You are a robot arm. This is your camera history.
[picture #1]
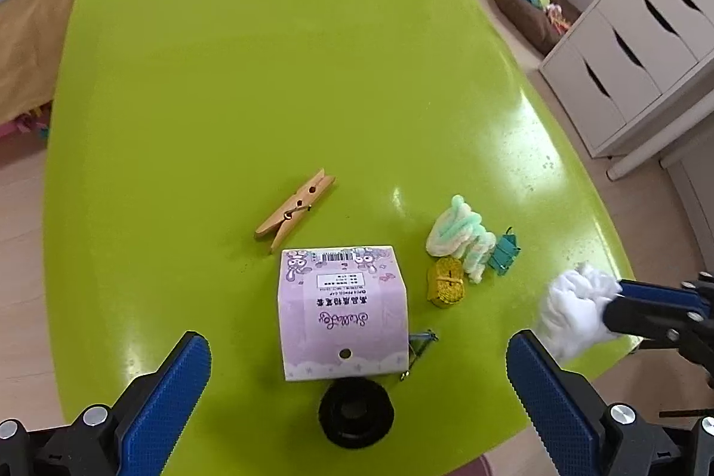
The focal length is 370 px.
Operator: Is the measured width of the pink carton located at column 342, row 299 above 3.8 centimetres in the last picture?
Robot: Yes
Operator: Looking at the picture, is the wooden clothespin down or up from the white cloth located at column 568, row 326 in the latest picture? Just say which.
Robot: Up
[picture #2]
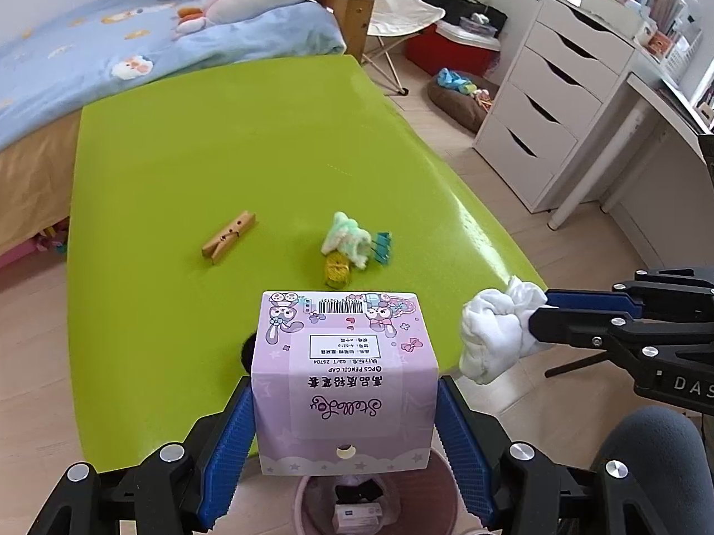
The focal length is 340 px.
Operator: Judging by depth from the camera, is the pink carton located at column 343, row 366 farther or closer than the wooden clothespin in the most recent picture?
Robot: Closer
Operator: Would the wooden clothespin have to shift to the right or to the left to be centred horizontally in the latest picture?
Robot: Right
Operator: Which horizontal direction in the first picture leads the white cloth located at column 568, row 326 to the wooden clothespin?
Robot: Left
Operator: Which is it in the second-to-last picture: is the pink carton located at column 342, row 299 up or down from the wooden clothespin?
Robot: Down
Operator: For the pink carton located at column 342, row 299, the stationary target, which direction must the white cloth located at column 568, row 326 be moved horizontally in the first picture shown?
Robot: Left
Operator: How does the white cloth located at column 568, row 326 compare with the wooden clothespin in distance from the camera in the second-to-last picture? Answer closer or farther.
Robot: Closer
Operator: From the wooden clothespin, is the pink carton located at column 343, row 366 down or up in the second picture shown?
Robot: Down
